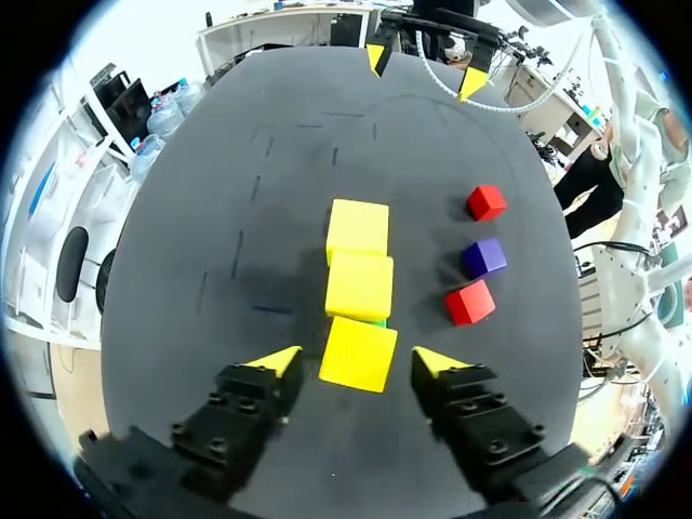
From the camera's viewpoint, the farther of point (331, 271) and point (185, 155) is point (185, 155).
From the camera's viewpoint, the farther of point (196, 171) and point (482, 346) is point (196, 171).
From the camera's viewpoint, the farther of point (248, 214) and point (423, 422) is point (248, 214).
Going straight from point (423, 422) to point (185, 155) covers 17.2 inches.
